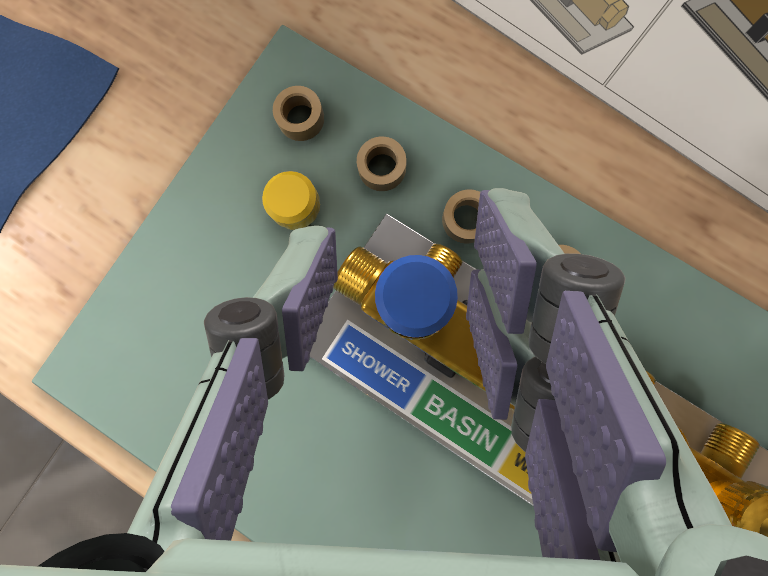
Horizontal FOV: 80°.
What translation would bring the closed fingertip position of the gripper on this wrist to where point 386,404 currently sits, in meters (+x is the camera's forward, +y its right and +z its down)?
(0.121, -0.004, 0.065)

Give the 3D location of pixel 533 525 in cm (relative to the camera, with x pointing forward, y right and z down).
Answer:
(24.6, 8.0, 12.7)

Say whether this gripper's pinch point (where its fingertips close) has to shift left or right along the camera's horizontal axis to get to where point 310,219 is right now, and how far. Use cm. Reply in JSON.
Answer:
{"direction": "left", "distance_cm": 4.7}

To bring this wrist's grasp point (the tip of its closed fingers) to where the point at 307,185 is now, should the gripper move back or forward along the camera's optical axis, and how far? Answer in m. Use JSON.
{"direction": "forward", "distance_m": 0.123}

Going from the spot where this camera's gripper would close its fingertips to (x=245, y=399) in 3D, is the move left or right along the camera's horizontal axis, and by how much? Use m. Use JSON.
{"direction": "left", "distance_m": 0.030}

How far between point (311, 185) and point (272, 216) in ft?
0.09

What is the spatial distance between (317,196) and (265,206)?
0.03m

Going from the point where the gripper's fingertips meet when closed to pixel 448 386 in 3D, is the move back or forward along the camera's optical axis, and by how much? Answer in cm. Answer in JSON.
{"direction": "forward", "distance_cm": 12.0}

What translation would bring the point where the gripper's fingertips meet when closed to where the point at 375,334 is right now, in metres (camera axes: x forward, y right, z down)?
(0.125, -0.010, 0.027)

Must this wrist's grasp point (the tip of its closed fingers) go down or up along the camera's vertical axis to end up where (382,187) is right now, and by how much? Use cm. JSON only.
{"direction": "up", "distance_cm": 5.6}

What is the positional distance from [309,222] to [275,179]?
0.100ft

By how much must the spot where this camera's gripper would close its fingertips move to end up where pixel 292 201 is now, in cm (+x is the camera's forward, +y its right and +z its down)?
(12.2, -5.6, -4.6)

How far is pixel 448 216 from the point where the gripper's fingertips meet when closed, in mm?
133

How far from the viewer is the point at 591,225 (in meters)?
0.26

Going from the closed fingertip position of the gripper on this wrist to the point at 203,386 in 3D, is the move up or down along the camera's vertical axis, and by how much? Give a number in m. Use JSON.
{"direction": "down", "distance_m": 0.020}

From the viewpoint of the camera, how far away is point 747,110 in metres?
0.24

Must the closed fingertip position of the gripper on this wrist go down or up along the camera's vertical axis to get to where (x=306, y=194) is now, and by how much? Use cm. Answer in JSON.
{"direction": "up", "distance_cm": 5.0}

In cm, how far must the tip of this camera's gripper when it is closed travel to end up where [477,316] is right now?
2.4

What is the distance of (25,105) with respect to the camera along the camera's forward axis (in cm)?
29.0

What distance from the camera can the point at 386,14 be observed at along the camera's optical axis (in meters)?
0.29
